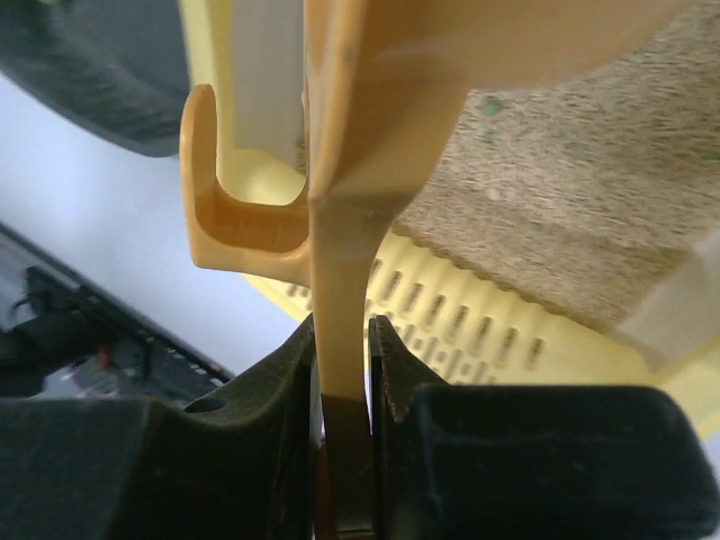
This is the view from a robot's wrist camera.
Estimate the real-world distance between the handle at (338,281) and pixel (383,197). A rough figure will do. Answer: About 0.02 m.
Give an estimate of the distance between pixel (213,254) and pixel (182,367). A rough figure will do. Answer: About 0.38 m.
Any idea how far pixel (208,369) is from pixel (45,195)? A rough figure will do. Answer: About 0.26 m.
Find the distance between the handle at (338,281) and the camera. A rough figure will do. Answer: About 0.08 m.
